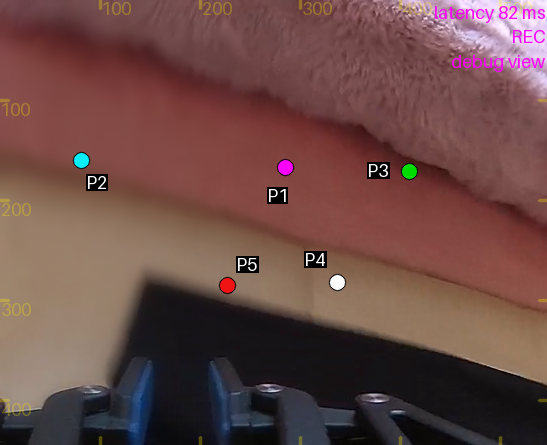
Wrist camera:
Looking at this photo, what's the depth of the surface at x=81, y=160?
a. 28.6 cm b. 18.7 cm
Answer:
a. 28.6 cm
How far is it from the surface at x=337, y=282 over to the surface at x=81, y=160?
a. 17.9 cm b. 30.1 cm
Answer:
a. 17.9 cm
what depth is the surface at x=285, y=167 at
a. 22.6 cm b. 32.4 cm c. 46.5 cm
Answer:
b. 32.4 cm
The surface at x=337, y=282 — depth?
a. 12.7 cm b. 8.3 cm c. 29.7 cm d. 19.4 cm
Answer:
c. 29.7 cm
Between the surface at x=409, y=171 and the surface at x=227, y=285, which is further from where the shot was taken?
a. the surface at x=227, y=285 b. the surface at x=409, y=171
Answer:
b. the surface at x=409, y=171
